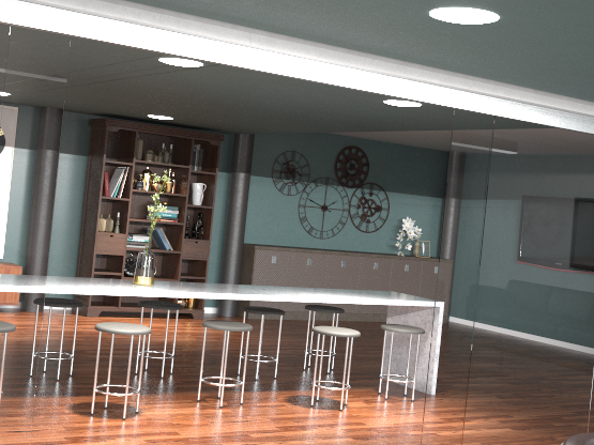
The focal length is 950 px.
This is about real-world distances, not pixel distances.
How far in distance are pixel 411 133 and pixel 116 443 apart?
20.5 ft

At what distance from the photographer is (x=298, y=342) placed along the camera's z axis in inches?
359

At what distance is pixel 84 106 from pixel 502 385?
524cm

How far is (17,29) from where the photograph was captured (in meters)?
3.60

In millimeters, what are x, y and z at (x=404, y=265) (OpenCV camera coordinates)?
(1323, 534, 11742)

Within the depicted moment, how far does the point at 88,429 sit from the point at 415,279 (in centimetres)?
724

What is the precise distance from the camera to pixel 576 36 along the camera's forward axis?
11.5 feet

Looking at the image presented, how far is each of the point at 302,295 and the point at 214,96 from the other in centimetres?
160

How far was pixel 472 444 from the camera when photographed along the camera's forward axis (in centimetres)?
503

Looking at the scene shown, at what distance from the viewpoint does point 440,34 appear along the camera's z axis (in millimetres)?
3733

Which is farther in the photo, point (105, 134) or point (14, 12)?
point (105, 134)

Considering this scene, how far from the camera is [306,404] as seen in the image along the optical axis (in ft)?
20.7

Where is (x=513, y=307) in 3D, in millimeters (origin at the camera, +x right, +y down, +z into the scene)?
(1166, 458, 5126)

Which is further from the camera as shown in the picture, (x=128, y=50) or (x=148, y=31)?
(x=128, y=50)

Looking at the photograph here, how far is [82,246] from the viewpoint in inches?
383

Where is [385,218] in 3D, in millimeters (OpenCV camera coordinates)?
(1128, -49, 12049)

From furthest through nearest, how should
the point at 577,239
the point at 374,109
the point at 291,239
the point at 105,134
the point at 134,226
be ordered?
1. the point at 291,239
2. the point at 134,226
3. the point at 105,134
4. the point at 374,109
5. the point at 577,239

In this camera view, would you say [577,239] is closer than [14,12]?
No

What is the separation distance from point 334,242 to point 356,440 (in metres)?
6.25

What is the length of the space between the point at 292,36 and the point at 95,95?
3.91 m

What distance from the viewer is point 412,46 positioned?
4053 mm

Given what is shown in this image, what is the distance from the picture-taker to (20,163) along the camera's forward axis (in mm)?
3639

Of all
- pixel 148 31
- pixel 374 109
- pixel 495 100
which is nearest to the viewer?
pixel 148 31
